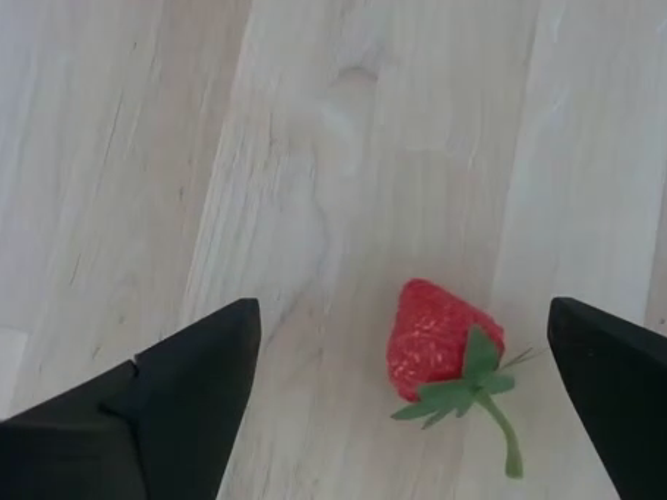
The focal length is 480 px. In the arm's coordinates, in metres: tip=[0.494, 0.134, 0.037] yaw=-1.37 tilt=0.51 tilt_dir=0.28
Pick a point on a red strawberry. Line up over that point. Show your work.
Red strawberry: at (439, 343)
Going straight down, the gripper lands at: (406, 322)
Error right in the picture ≈ 0.008 m
Error up in the picture ≈ -0.006 m
Picture right, in the arm's axes = (cos(yaw), sin(yaw)) = (cos(-1.37), sin(-1.37)) = (0.199, -0.980)
Picture up, in the arm's axes = (-sin(yaw), cos(yaw)) = (0.980, 0.199)
Move = error right × picture right + error up × picture up = 0.008 × (0.199, -0.980) + (-0.006) × (0.980, 0.199) = (-0.004, -0.009) m
Goal = tip + move = (0.494, 0.134) + (-0.004, -0.009) = (0.490, 0.125) m
Length of the move = √((-0.004)² + (-0.009)²) = 0.010 m
Already lined up (within 0.02 m)? 0.010 < 0.02, so yes
